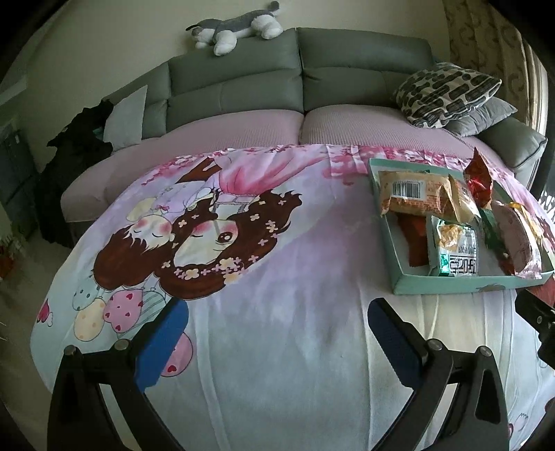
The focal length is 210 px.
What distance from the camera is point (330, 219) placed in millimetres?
254

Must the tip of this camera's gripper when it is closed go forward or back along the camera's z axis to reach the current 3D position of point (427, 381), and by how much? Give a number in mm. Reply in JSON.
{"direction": "back", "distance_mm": 87}

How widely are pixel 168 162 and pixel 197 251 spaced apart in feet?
1.224

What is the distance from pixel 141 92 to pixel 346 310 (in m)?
1.494

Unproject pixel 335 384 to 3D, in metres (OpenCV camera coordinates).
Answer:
(0.043, 0.107, 0.126)

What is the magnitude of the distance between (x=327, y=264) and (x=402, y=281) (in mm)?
77

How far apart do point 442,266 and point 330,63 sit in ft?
3.627

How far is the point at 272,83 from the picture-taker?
84.4 centimetres

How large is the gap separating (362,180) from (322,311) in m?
0.228

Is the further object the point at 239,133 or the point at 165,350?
the point at 239,133

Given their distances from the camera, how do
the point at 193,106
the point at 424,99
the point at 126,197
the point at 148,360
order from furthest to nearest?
the point at 193,106 > the point at 424,99 > the point at 126,197 > the point at 148,360

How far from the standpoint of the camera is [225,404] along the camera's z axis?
4.78 inches

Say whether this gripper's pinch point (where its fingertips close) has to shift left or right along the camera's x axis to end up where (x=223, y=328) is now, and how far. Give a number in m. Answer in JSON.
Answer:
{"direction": "left", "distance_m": 0.046}

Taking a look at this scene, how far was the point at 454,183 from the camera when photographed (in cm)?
17.8

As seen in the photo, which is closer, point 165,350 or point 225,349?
point 165,350

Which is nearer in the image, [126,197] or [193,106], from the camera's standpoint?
[126,197]

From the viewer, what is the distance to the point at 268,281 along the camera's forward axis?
0.668 ft

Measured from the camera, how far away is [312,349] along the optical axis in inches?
5.90

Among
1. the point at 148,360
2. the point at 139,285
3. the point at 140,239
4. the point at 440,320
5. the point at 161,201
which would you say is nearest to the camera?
the point at 148,360

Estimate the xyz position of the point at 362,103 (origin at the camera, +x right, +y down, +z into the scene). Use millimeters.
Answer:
(402, -629, 791)

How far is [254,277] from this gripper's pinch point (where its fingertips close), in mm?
81

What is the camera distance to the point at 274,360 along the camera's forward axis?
0.483 feet

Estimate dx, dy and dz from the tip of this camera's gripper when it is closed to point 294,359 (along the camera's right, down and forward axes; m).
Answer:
(0.014, 0.058, 0.015)

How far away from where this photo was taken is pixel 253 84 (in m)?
0.854

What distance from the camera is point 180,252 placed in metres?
0.247

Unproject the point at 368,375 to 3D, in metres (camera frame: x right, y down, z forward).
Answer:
(0.069, 0.102, 0.125)

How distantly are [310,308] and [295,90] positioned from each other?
1.039 meters
